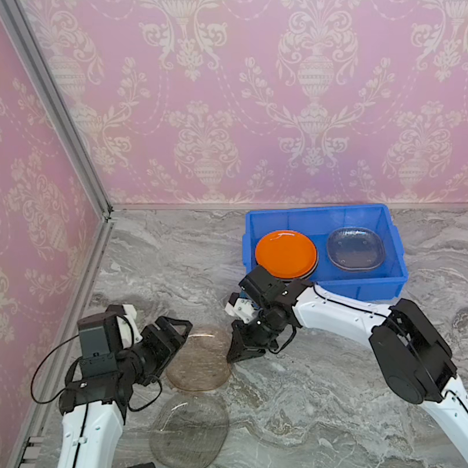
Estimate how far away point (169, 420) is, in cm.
85.4
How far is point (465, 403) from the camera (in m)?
0.636
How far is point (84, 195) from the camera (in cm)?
119.2
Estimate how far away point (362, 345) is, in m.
0.966
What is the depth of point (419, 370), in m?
0.608
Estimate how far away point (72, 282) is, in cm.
112.2
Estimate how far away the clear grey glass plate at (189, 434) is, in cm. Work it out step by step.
Real span ≈ 15.4 cm
Endpoints: (150, 434), (228, 434)
Apparent span = 228 - 150 = 78 px
Focal length ≈ 430 px
Distance from the camera = focal length × real span / apparent span = 430 × 15.4 / 78 = 84.9 cm
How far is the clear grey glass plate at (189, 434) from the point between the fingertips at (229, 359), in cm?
16.6
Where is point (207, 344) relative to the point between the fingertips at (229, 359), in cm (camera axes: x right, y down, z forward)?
-5.5, -2.5, 3.5
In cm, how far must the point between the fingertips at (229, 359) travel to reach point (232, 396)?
8.0
